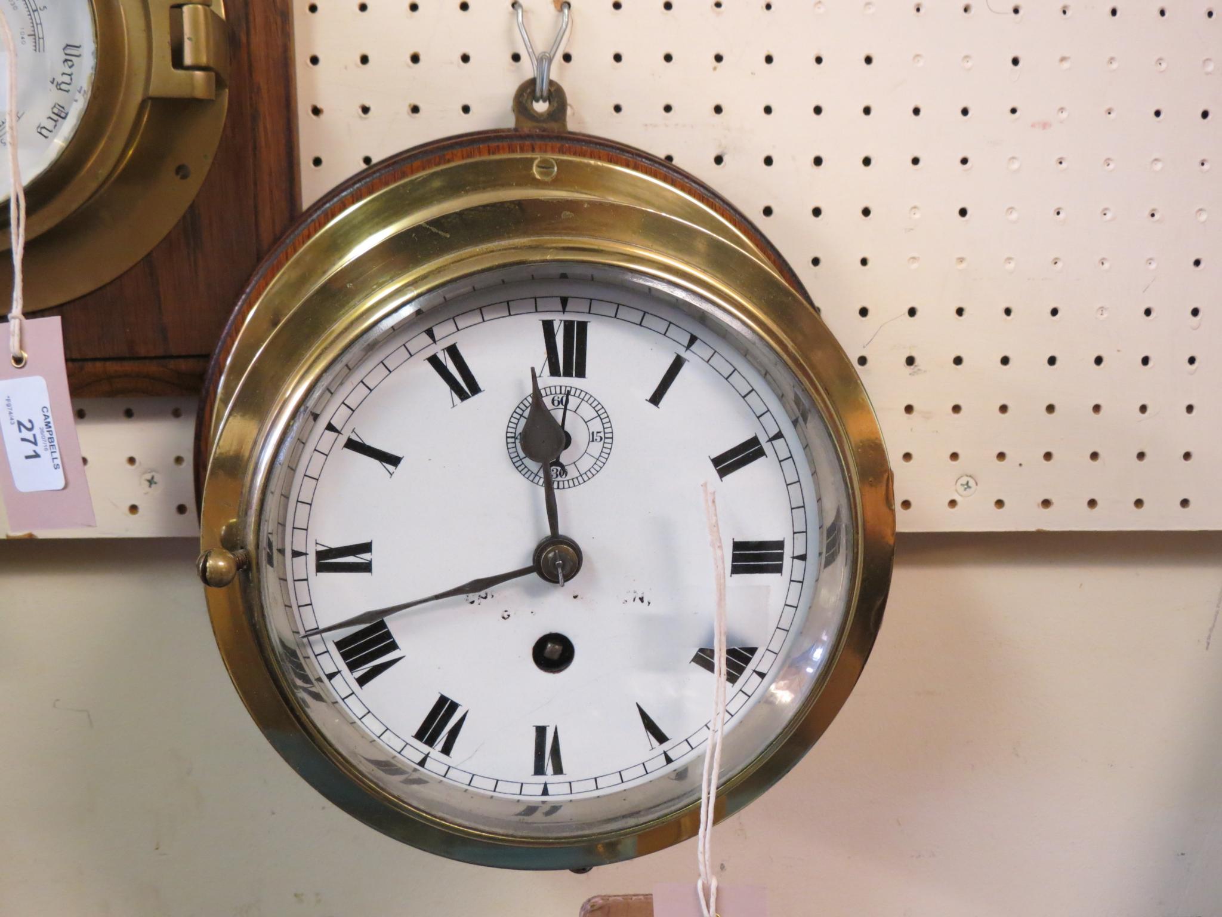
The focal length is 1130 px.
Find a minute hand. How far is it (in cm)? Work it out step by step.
Position in the image: (426, 598)
Endpoints: (302, 634), (534, 569)
Span in pixels = √((534 - 302)² + (634 - 569)²) = 241 px
True span ≈ 7.1 cm
Distance = focal length · true span / span in pixels = 1130 · 7.1 / 241 = 33.3 cm
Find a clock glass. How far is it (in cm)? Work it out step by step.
Position in the image: (527, 602)
Endpoints: (277, 655), (830, 440)
Span in pixels = √((830 - 277)² + (655 - 440)²) = 593 px
True span ≈ 17.6 cm
Distance = focal length · true span / span in pixels = 1130 · 17.6 / 593 = 33.5 cm
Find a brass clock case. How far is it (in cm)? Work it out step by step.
Position in the image: (429, 255)
Endpoints: (398, 835), (570, 138)
Span in pixels = √((570 - 398)² + (835 - 138)²) = 718 px
True span ≈ 20.9 cm
Distance = focal length · true span / span in pixels = 1130 · 20.9 / 718 = 32.9 cm
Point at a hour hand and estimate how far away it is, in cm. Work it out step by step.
Position in the image: (543, 446)
Endpoints: (531, 367), (555, 535)
Span in pixels = √((555 - 531)² + (535 - 367)²) = 170 px
True span ≈ 4.9 cm
Distance = focal length · true span / span in pixels = 1130 · 4.9 / 170 = 32.6 cm
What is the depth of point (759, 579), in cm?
33.9
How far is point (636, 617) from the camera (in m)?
0.340
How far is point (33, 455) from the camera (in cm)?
35.0
